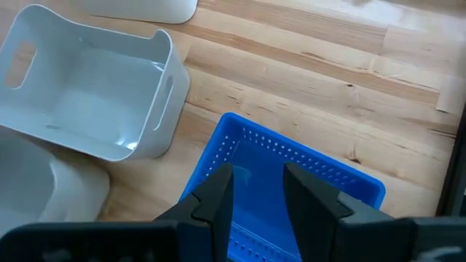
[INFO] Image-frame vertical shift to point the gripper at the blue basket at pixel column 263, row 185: down
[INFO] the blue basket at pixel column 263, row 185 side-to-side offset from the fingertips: right 2.2 centimeters
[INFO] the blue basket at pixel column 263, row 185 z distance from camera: 27.0 centimeters
